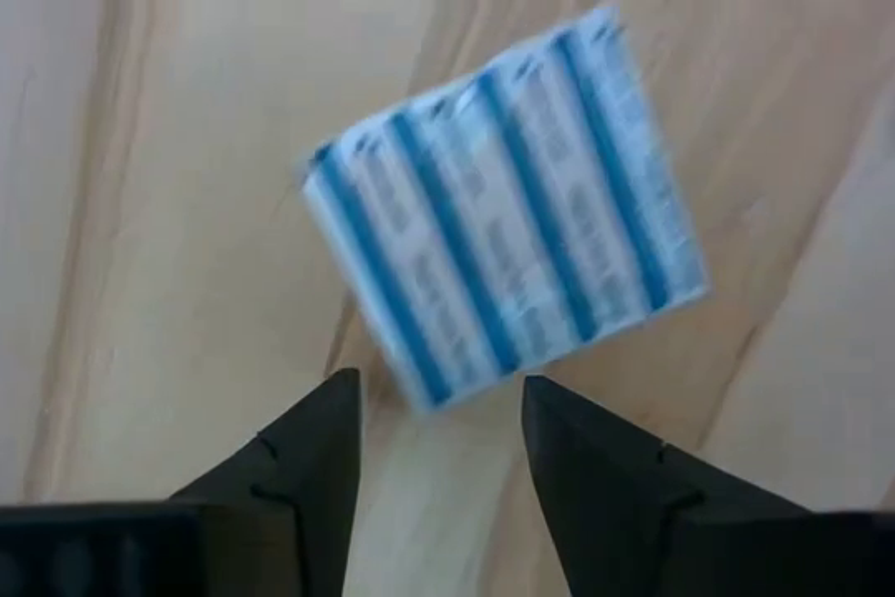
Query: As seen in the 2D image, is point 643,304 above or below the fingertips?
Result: above
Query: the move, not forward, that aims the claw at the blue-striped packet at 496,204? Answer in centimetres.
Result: right 0.9 cm and up 3.7 cm
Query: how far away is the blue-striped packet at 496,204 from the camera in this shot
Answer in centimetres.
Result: 10.7 cm
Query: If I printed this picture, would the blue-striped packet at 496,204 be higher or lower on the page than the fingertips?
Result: higher
